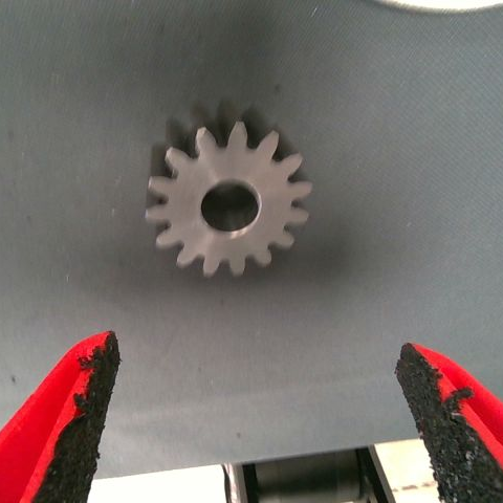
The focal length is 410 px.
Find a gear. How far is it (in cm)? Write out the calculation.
Position in the image: (230, 198)
Edges: (202, 128), (248, 256)
Size in pixels = √((248 − 202)² + (256 − 128)²) = 136 px
Physical size ≈ 4.0 cm
Depth = focal length × physical size / size in pixels = 410 × 4.0 / 136 = 12.1 cm
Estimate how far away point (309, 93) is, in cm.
11.5
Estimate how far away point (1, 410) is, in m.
0.170
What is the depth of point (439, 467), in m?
0.079
